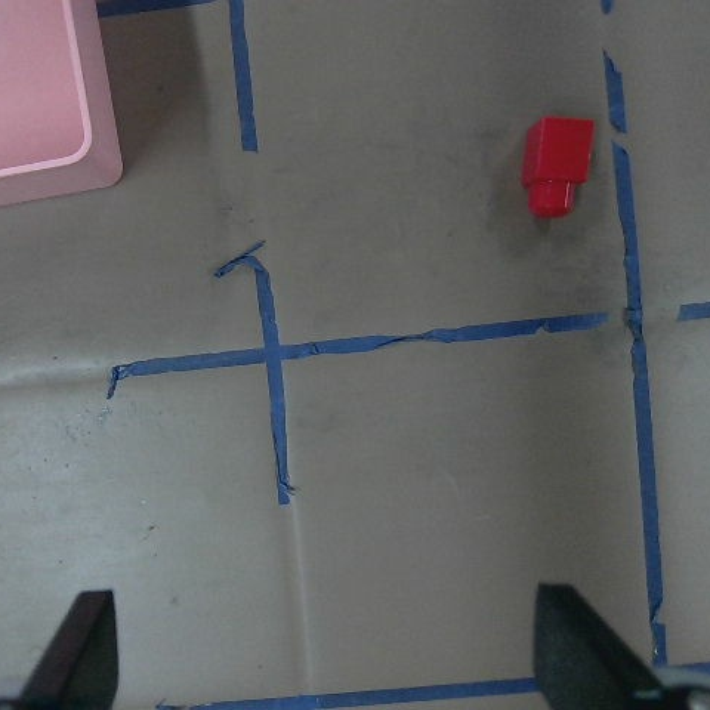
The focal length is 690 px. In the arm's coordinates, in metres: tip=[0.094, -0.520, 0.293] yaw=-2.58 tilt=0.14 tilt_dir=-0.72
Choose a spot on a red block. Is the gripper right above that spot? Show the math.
Red block: at (558, 148)
Where the gripper would land: (309, 452)
Error right in the image ≈ 0.154 m
Error up in the image ≈ 0.184 m
Image right, in the arm's axes = (cos(yaw), sin(yaw)) = (cos(-2.58), sin(-2.58)) = (-0.846, -0.533)
Image up, in the arm's axes = (-sin(yaw), cos(yaw)) = (0.533, -0.846)
Move = error right × image right + error up × image up = 0.154 × (-0.846, -0.533) + 0.184 × (0.533, -0.846) = (-0.032, -0.238) m
New position = tip + move = (0.094, -0.520) + (-0.032, -0.238) = (0.062, -0.758) m
Distance to move = √((-0.032)² + (-0.238)²) = 0.240 m
Lined up (within 0.02 m)? 0.240 ≥ 0.02, so no
